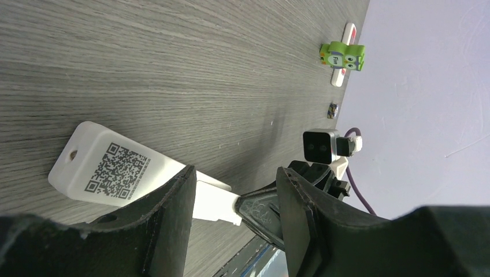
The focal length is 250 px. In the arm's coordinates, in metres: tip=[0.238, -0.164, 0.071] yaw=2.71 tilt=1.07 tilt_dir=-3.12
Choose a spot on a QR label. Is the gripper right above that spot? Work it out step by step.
QR label: pixel (123, 164)
Where the gripper would land: (165, 143)
Offset right in the picture ≈ -0.046 m
Offset up in the picture ≈ 0.015 m (measured parallel to the ground, though from here the point appears below the landing spot)
Picture right, in the arm's axes = (cos(yaw), sin(yaw)) = (cos(2.71), sin(2.71)) = (-0.908, 0.418)
Picture up, in the arm's axes = (-sin(yaw), cos(yaw)) = (-0.418, -0.908)
Move = offset right × picture right + offset up × picture up = -0.046 × (-0.908, 0.418) + 0.015 × (-0.418, -0.908) = (0.035, -0.033) m
New position = tip + move = (0.238, -0.164) + (0.035, -0.033) = (0.273, -0.197) m
Length of the move = √(0.035² + (-0.033)²) = 0.048 m
Lined up (within 0.02 m)? 0.048 ≥ 0.02, so no
